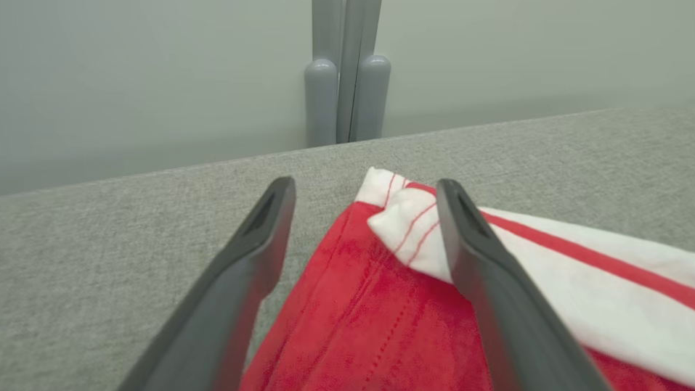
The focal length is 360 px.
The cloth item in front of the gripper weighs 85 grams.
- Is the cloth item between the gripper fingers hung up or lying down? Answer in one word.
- Lying
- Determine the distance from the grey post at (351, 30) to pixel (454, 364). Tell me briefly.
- Around 14.8 inches.
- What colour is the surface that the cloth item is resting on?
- The surface is grey.
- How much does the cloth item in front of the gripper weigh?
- The cloth item weighs 85 grams.
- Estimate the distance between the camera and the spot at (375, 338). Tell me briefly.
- 3.9 inches.
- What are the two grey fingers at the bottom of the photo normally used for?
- They are used for gripping and picking up objects.
